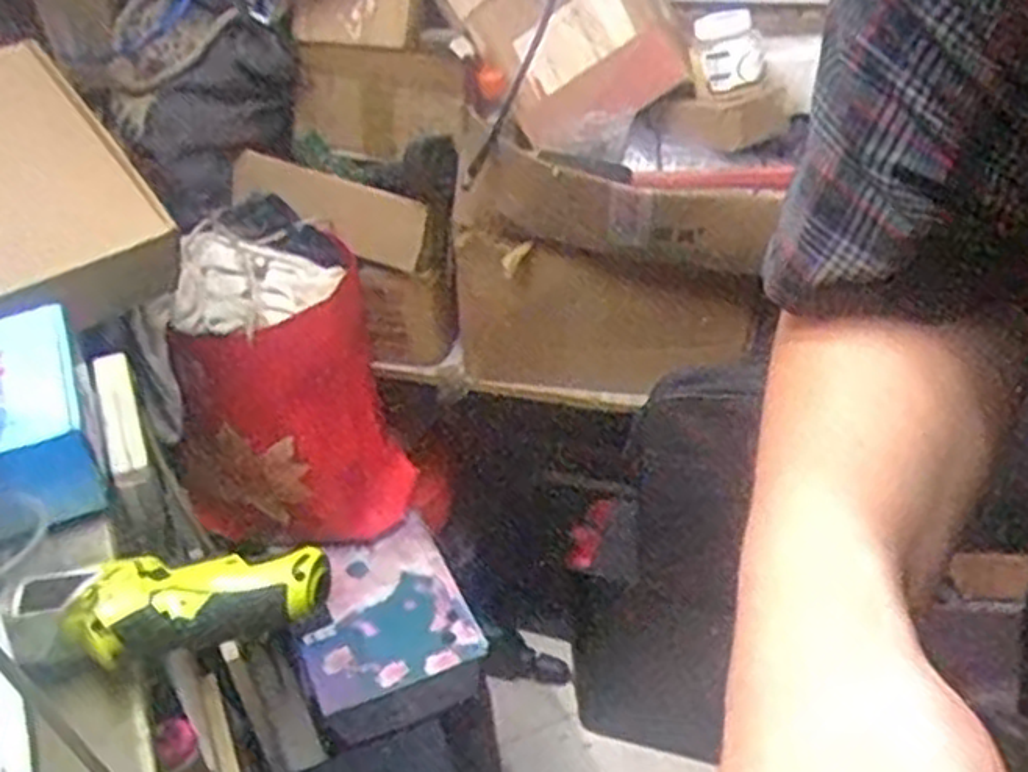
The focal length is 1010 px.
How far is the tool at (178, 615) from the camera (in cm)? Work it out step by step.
Opposite edges: (60, 627), (329, 566)
True size across the line of sight: about 15.7 cm
Size in the image = sqrt((329 - 60)^2 + (627 - 566)^2) = 276 px
Distance = focal length * true size / size in the image = 1010 * 15.7 / 276 = 57.5 cm
